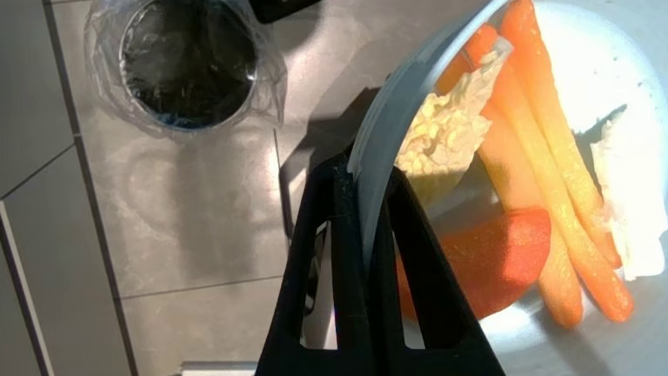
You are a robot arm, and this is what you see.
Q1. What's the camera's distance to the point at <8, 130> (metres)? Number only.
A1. 0.713

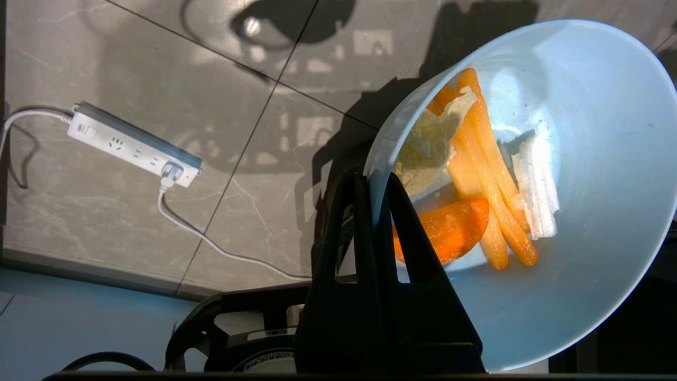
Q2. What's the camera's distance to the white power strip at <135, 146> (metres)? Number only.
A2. 0.598

